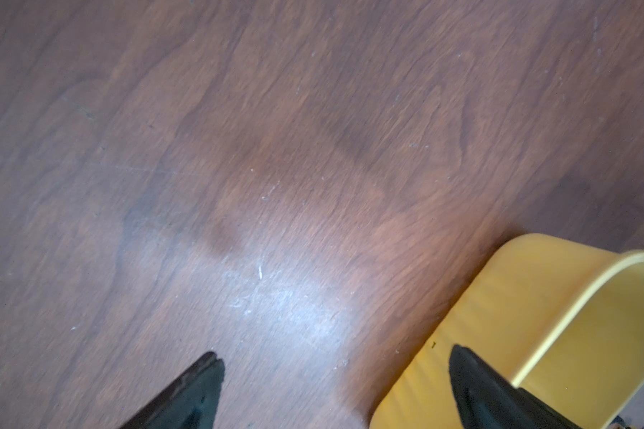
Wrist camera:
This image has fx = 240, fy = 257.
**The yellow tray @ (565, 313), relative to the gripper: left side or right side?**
Right

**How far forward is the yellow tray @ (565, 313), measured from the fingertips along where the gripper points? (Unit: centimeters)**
3.1 cm

